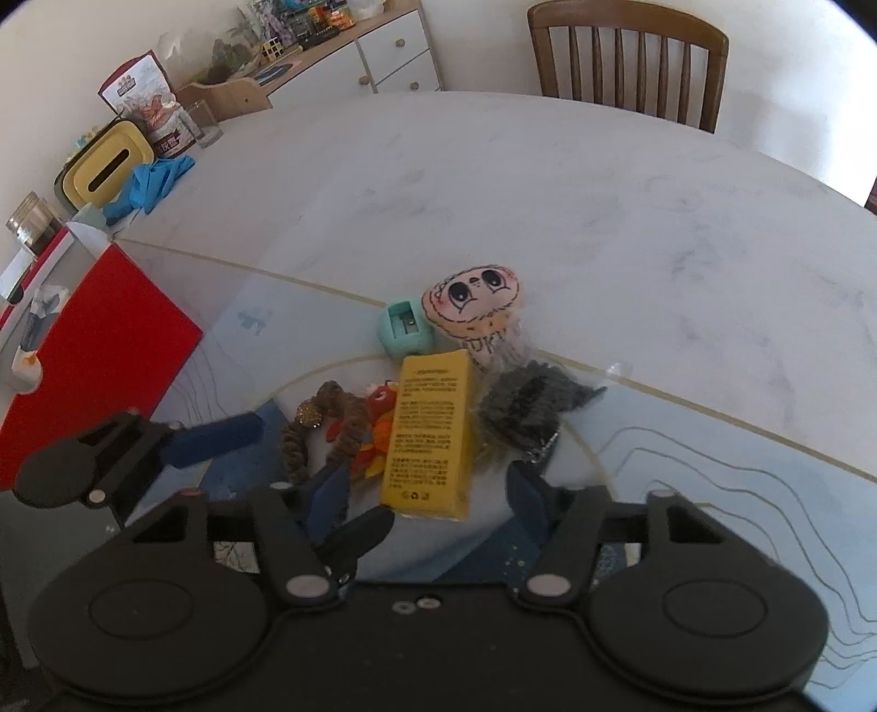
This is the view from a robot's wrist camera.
What would you say the width of the yellow box is?
That'd be about 34 mm.

Compute the depth of the yellow box in camera coordinates.
The camera is 163 mm from the yellow box.

